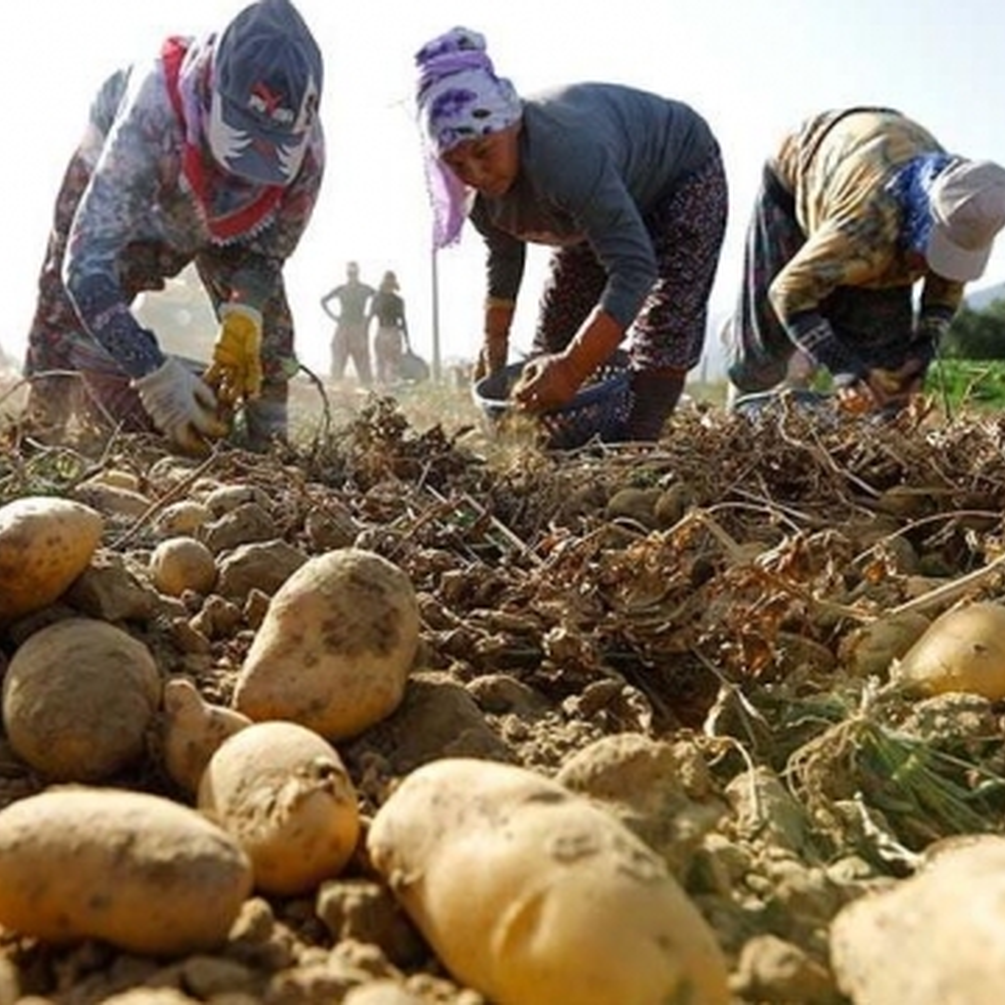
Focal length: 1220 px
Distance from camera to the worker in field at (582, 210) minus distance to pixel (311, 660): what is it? By about 1.36 m.
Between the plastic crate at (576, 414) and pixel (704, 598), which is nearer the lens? Pixel (704, 598) is closer.
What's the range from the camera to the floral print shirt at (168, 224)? 2.77 m.
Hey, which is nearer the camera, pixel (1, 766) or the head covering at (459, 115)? Should be pixel (1, 766).
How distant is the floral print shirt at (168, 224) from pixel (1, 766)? 1.81 m
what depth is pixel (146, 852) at Roughly 0.98 m from the viewpoint.
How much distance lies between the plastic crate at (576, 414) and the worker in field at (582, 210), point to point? That's roughly 0.45 m.
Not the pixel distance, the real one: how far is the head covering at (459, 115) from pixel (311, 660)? My estimate is 1.59 m.
